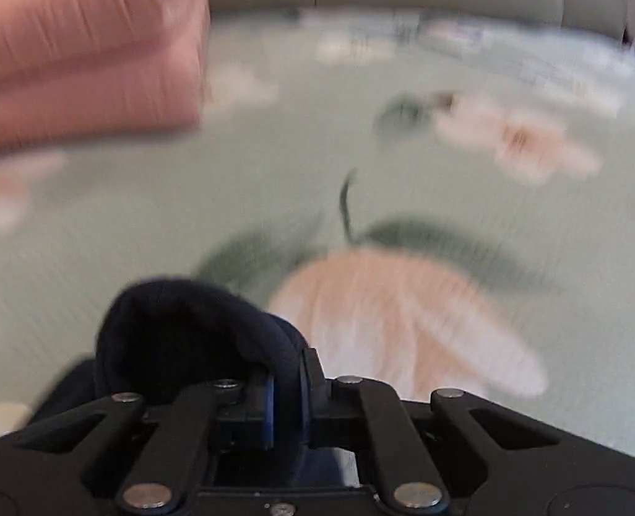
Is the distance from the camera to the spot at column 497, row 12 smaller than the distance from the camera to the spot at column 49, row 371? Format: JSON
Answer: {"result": false}
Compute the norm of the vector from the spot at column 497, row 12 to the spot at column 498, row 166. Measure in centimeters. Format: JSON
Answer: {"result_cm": 75.3}
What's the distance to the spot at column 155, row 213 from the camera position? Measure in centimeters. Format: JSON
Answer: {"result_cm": 34.3}
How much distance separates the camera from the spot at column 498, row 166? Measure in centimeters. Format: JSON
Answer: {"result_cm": 39.5}
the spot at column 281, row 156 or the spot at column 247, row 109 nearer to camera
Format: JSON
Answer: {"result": "spot at column 281, row 156"}
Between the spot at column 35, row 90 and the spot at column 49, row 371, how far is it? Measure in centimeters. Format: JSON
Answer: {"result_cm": 36.3}
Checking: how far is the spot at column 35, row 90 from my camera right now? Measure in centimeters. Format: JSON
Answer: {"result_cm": 42.4}
